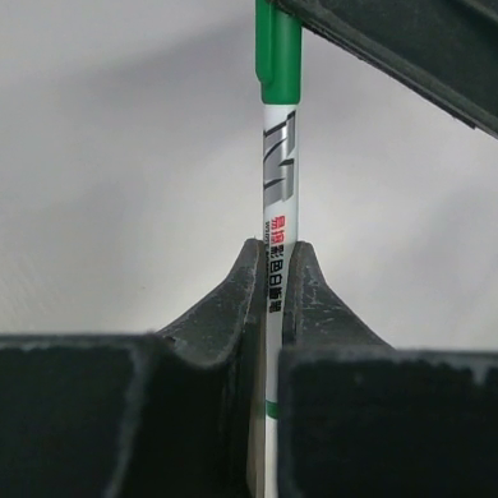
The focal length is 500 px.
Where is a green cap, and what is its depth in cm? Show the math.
Location: (276, 28)
Opposite edges: (256, 24), (299, 24)
Size in pixels = 299 − 256 = 43 px
Actual size ≈ 1.1 cm
Depth = focal length × actual size ÷ size in pixels = 500 × 1.1 ÷ 43 = 12.8 cm
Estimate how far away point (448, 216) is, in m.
0.483
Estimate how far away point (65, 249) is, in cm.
29.7
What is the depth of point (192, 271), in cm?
33.0
